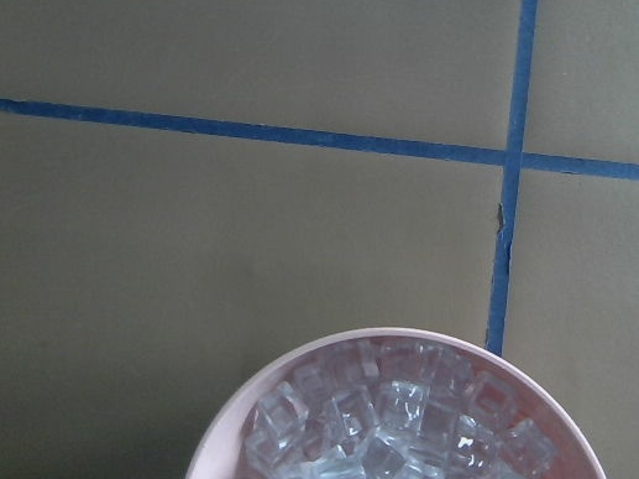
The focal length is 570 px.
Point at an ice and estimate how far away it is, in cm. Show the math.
Position in the image: (490, 395)
Edges: (468, 387), (514, 416)
Span in the image = sqrt((514 - 468)^2 + (416 - 387)^2) = 54 px
Actual span ≈ 2.9 cm
Depth = focal length * actual span / span in the image = 570 * 2.9 / 54 = 30.6 cm
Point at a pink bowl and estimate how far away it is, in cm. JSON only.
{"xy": [218, 454], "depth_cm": 28.6}
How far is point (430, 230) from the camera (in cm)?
36.2
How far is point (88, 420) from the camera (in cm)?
37.0
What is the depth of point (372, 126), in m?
0.371
